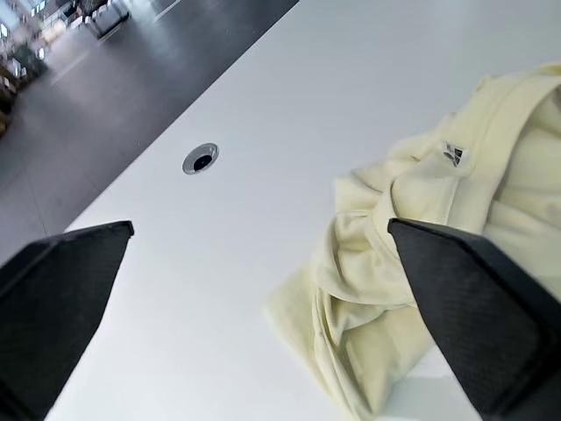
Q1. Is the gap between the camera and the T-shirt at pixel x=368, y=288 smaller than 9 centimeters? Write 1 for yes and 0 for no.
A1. 0

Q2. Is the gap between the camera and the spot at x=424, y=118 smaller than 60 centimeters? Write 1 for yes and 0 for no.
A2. 1

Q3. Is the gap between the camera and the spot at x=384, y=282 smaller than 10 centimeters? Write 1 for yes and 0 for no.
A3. 0

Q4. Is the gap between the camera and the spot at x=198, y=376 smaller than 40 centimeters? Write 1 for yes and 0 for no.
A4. 1

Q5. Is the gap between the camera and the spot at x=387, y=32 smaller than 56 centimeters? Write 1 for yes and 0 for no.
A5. 1

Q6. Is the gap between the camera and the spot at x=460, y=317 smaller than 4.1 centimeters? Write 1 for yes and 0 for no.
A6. 0

